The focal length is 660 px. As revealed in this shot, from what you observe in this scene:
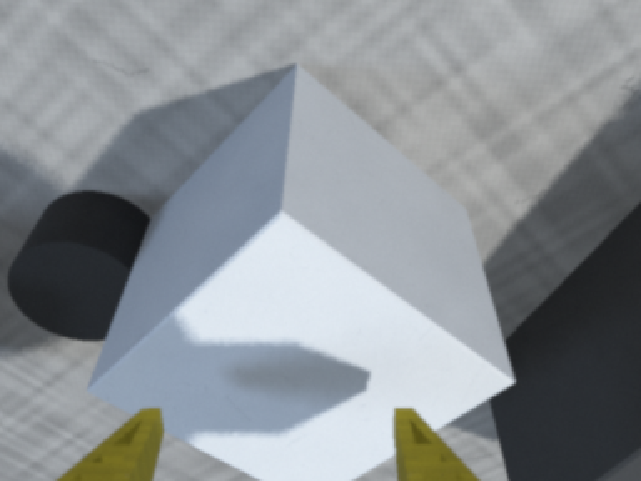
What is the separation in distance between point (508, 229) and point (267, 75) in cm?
7.4

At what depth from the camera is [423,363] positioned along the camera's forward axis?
0.118m

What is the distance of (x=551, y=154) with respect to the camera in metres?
0.156

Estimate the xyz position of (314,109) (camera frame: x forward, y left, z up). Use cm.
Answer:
(13.4, 0.1, 2.7)

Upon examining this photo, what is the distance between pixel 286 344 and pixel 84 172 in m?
0.078

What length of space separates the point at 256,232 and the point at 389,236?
0.030 metres

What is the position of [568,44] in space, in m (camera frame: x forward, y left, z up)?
(0.140, -0.053, 0.042)

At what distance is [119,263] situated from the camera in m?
0.151

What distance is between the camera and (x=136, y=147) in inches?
6.18

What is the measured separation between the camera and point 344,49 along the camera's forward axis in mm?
141

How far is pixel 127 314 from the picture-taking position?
5.24 inches

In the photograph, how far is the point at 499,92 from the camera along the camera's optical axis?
14.7 cm

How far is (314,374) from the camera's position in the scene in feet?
0.395
